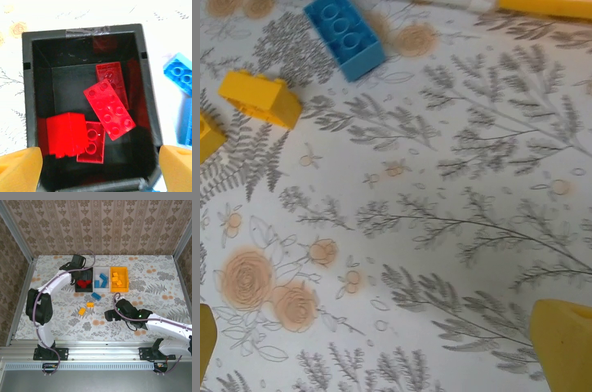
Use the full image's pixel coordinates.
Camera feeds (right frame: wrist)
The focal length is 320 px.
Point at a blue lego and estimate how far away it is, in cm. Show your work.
Pixel: (344, 37)
Edges: (327, 45), (365, 21)
Apparent size = √((365 − 327)² + (45 − 21)²) = 45 px
True size ≈ 3.1 cm
Distance from the camera = focal length × true size / apparent size = 320 × 3.1 / 45 = 22.0 cm
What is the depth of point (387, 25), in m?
0.236
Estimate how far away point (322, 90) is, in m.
0.236
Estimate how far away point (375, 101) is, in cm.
22.3
